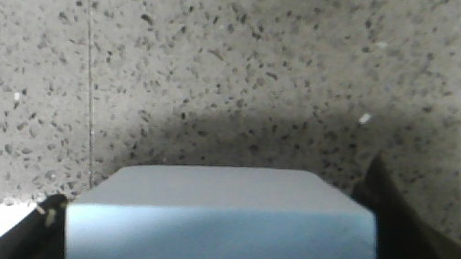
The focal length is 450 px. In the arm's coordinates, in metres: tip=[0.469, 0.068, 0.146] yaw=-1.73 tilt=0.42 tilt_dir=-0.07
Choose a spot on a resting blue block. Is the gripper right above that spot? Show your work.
Resting blue block: pixel (175, 247)
Spot straight below the gripper: (214, 224)
Error right in the image ≈ -0.007 m
Error up in the image ≈ 0.003 m
Image right, in the arm's axes = (cos(yaw), sin(yaw)) = (cos(-1.73), sin(-1.73)) = (-0.159, -0.987)
Image up, in the arm's axes = (-sin(yaw), cos(yaw)) = (0.987, -0.159)
Move = error right × image right + error up × image up = -0.007 × (-0.159, -0.987) + 0.003 × (0.987, -0.159) = (0.004, 0.006) m
Goal = tip + move = (0.469, 0.068) + (0.004, 0.006) = (0.473, 0.074) m
Length of the move = √(0.004² + 0.006²) = 0.007 m
Lined up (within 0.02 m)? 0.007 < 0.02, so yes
